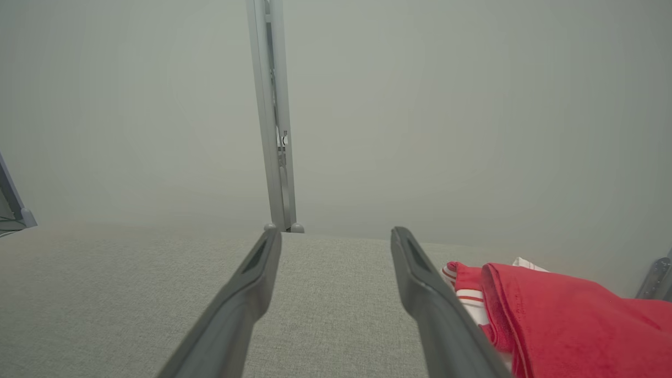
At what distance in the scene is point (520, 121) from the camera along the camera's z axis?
60.7 cm

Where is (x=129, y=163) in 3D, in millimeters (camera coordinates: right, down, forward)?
(-616, -77, 795)

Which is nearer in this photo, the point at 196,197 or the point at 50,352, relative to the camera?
the point at 50,352

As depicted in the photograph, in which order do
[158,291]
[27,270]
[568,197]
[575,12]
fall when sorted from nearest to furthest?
[158,291] < [27,270] < [575,12] < [568,197]

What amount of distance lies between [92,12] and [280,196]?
0.659 m

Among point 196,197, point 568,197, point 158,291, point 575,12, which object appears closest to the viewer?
point 158,291

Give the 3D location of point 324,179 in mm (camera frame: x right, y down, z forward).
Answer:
(-32, -26, 730)

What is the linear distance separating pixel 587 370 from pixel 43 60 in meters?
1.247

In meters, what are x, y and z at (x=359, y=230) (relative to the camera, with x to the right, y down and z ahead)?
(0.063, 0.116, 0.756)

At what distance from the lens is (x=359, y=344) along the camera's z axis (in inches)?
9.24

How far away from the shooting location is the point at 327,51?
25.13 inches

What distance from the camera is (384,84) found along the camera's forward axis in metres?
0.636

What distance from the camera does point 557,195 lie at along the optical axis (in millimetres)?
634

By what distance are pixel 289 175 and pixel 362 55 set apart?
339 mm

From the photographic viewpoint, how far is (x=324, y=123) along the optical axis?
27.02 inches

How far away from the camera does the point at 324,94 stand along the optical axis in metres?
0.667

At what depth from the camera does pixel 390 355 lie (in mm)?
226

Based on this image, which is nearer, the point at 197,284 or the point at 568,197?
the point at 197,284

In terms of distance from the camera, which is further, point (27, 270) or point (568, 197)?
point (568, 197)

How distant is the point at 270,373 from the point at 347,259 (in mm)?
188

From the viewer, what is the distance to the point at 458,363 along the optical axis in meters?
0.056

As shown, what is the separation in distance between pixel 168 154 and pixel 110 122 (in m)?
0.190

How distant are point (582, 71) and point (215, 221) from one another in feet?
3.165
